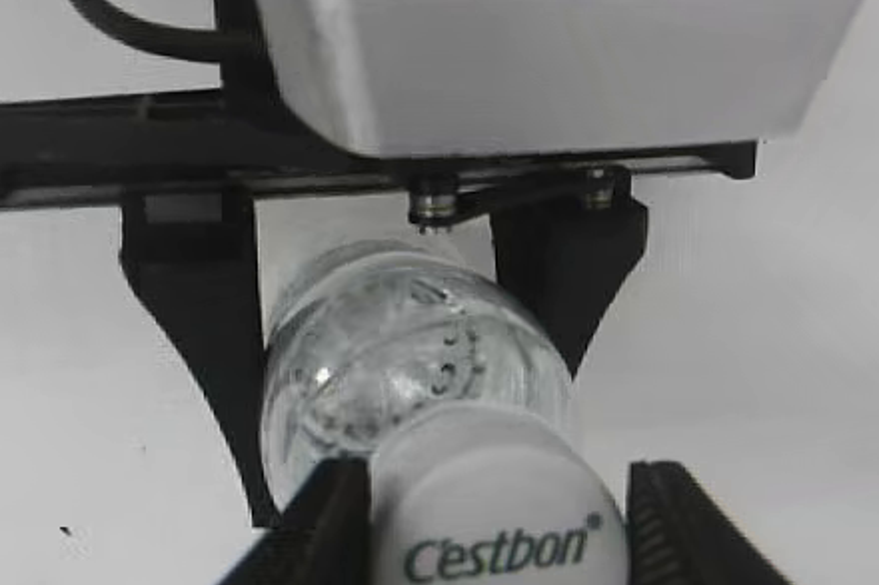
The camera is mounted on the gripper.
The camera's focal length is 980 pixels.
(1) From where this photo was taken, how far away is the white cap located at <498, 578>? Tell me briefly.
Solution: 11.0 cm from the camera.
